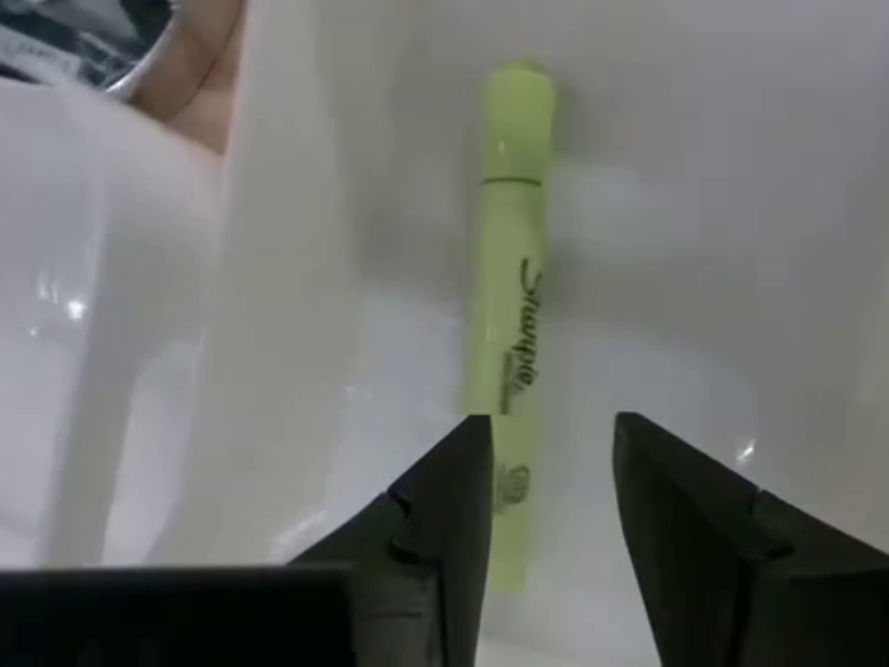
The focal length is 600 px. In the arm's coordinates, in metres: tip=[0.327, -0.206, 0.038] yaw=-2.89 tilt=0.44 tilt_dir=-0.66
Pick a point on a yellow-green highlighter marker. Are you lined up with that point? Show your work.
Yellow-green highlighter marker: at (510, 314)
Spot straight below the gripper: (590, 407)
Gap right in the image ≈ -0.016 m
Gap up in the image ≈ 0.024 m
Image right, in the arm's axes = (cos(yaw), sin(yaw)) = (cos(-2.89), sin(-2.89)) = (-0.969, -0.249)
Image up, in the arm's axes = (-sin(yaw), cos(yaw)) = (0.249, -0.969)
Move = gap right · image right + gap up · image up = -0.016 · (-0.969, -0.249) + 0.024 · (0.249, -0.969) = (0.021, -0.019) m
Goal = tip + move = (0.327, -0.206) + (0.021, -0.019) = (0.348, -0.225) m
Distance to move = √(0.021² + (-0.019)²) = 0.028 m
Lined up (within 0.02 m)? 0.028 ≥ 0.02, so no
